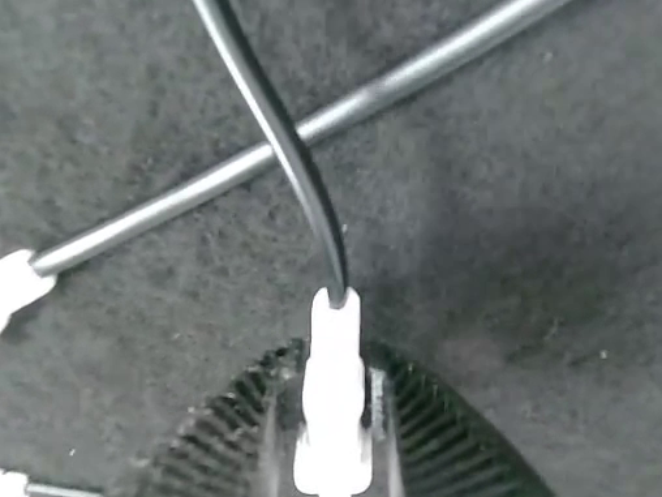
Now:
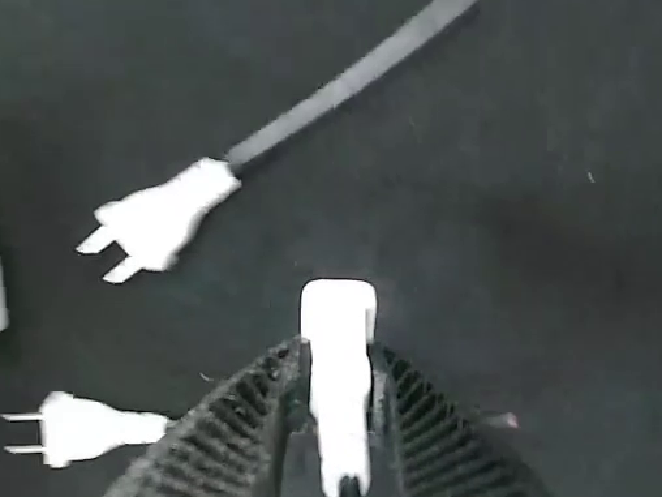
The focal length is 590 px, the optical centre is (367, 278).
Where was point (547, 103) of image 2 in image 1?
[568, 272]
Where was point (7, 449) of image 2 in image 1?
out of view
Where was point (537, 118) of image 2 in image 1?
[546, 287]
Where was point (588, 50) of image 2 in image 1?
[659, 214]
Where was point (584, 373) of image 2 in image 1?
out of view
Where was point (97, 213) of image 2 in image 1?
out of view
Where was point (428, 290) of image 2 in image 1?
hidden
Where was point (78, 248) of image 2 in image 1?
out of view
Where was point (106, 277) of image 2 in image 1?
out of view
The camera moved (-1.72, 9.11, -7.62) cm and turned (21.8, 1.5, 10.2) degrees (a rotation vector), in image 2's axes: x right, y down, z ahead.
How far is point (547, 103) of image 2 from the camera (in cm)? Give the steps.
In image 1: (568, 272)
Lens distortion: small
With the camera's turn undone = (568, 272) rotated by (-21.8, -1.5, -10.2) degrees = (579, 467)
Disparity in y = 467 - 103 = 364 px
Pixels from centre = 467 - 278 = 189 px
Depth = (focal length * move down - pixels from centre * move ahead) / disparity = (590 * 9.11 - 189 * (-7.62)) / 364 = (5374.9 - (-1440.18)) / 364 = 6815.08 / 364 = 18.7 cm
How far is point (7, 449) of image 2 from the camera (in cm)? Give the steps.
In image 1: out of view, so can't triangulate
Depth ~ 21.9 cm
